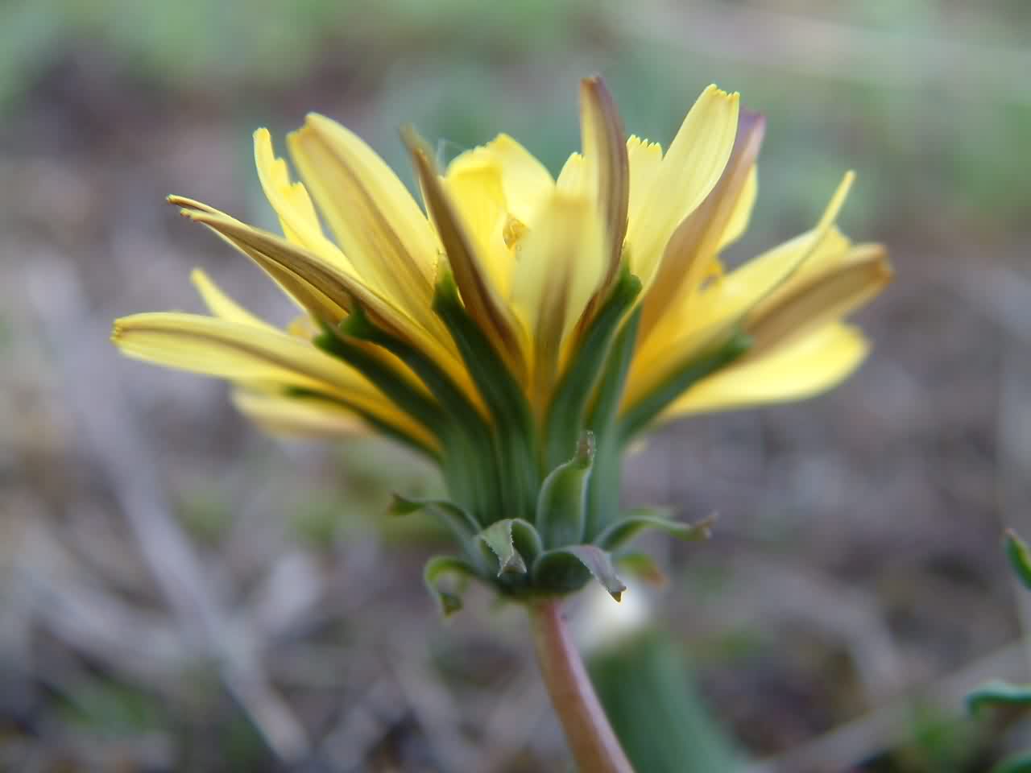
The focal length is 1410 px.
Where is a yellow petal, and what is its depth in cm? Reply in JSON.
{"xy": [233, 352], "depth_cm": 6.3}
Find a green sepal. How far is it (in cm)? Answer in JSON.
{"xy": [495, 400], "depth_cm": 6.4}
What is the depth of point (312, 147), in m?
0.057
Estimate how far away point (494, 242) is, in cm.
6.1
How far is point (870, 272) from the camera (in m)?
0.069
